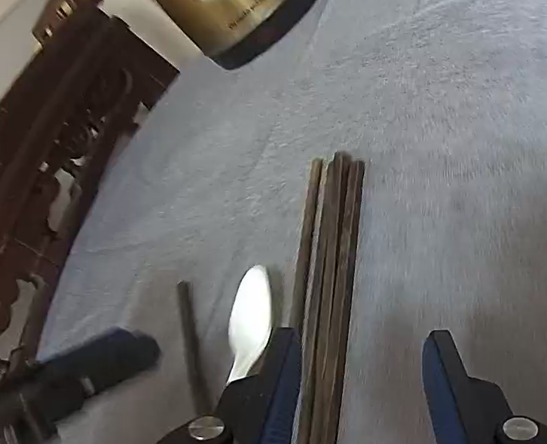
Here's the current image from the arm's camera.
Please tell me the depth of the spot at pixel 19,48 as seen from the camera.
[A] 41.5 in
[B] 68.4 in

[B] 68.4 in

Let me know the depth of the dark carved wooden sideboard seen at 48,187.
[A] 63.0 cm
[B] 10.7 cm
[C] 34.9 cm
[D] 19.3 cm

[A] 63.0 cm

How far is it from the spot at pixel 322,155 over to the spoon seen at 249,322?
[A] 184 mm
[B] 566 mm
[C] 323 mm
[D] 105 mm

[D] 105 mm

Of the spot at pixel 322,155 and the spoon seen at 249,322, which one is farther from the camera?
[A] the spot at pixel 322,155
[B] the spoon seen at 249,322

[A] the spot at pixel 322,155

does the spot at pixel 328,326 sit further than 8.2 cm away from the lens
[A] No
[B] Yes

[B] Yes

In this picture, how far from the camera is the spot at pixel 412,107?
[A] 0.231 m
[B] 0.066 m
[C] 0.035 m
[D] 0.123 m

[A] 0.231 m

